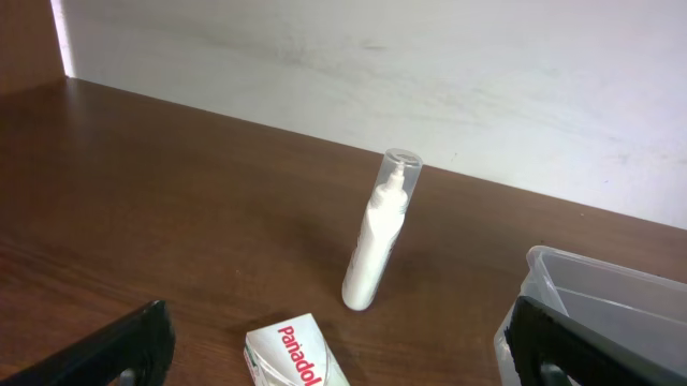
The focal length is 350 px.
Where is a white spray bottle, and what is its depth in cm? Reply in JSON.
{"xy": [378, 231], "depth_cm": 26.5}
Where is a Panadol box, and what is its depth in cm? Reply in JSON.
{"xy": [295, 354], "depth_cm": 23.1}
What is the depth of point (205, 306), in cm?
28.2
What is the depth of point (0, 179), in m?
0.36
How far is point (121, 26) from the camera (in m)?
0.59
